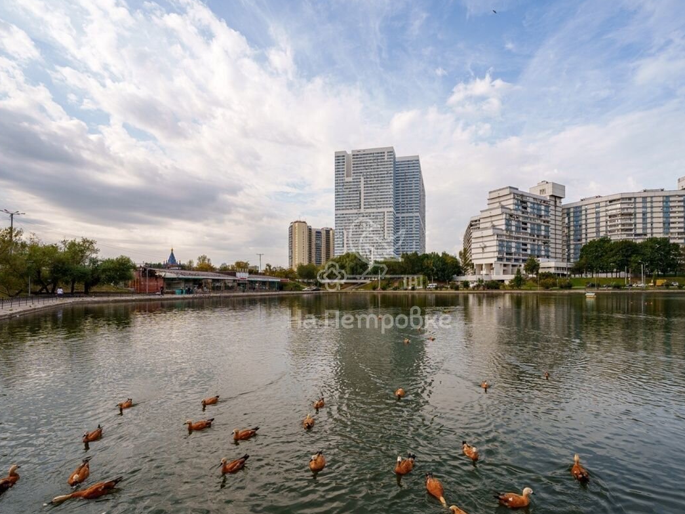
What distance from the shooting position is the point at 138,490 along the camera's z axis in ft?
33.6

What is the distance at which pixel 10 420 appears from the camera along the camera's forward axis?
15.2 metres

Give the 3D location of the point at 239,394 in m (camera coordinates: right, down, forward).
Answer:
(-4.92, 6.75, 18.02)

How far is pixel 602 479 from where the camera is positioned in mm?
9643

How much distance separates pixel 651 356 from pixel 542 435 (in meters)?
17.1

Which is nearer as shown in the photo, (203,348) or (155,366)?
(155,366)

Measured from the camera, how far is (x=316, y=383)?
63.8 ft

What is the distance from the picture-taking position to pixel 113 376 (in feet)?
69.7

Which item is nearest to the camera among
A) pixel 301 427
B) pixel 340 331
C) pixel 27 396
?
pixel 301 427

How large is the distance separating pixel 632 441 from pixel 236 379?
18109 millimetres

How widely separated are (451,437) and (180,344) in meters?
24.9

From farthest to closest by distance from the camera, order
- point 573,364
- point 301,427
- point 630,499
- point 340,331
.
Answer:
1. point 340,331
2. point 573,364
3. point 301,427
4. point 630,499

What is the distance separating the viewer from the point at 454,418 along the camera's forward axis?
1425cm

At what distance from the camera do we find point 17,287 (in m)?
78.2

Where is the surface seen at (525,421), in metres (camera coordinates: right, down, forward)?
(7.26, 6.51, 13.66)

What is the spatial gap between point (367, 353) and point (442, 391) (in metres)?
9.49

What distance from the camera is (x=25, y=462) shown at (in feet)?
39.0

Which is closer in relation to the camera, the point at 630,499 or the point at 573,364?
the point at 630,499

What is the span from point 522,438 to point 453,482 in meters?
4.03

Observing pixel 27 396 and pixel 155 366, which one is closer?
pixel 27 396

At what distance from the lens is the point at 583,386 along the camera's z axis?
17.4m

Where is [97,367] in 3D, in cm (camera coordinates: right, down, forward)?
(-1480, 681, 2327)

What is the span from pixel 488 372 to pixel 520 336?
552 inches
